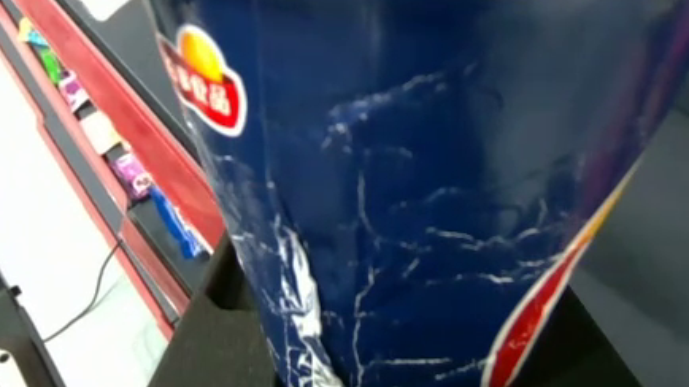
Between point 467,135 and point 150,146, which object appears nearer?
point 467,135

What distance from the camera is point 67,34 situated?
463 millimetres

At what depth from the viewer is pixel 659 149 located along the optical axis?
379mm

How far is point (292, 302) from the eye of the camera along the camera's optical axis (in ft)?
0.215

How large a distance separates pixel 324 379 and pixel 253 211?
2.7 centimetres

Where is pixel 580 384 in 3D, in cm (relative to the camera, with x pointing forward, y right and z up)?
(7.6, 3.3, -2.7)

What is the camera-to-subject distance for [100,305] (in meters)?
1.278

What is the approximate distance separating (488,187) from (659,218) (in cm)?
34.7

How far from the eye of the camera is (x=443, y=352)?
68 mm

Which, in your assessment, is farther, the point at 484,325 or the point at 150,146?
the point at 150,146

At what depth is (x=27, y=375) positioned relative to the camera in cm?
37.9

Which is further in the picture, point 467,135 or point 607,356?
point 607,356

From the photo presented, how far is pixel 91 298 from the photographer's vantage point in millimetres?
1274

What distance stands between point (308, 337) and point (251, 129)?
3.0cm

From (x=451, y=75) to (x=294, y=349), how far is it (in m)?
0.043

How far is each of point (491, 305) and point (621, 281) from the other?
294 millimetres

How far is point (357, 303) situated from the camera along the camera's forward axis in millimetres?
62

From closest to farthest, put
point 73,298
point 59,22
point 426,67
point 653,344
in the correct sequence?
1. point 426,67
2. point 653,344
3. point 59,22
4. point 73,298

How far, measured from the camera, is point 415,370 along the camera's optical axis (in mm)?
69

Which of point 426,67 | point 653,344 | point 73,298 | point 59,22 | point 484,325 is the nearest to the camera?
point 426,67

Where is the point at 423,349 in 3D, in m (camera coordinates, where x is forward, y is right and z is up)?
(0.067, 0.010, -0.020)

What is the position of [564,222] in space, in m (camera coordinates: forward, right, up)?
(0.059, 0.024, -0.003)
